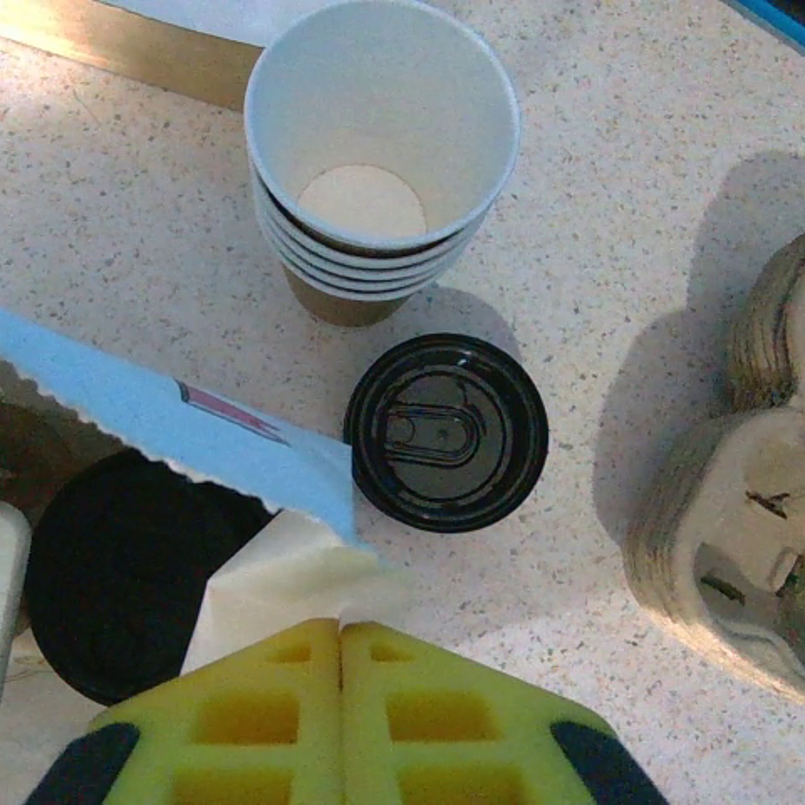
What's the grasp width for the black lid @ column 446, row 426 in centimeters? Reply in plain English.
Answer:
I'd estimate 9.0 cm.
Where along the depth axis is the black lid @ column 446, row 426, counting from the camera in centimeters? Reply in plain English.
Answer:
Its depth is about 30.9 cm.
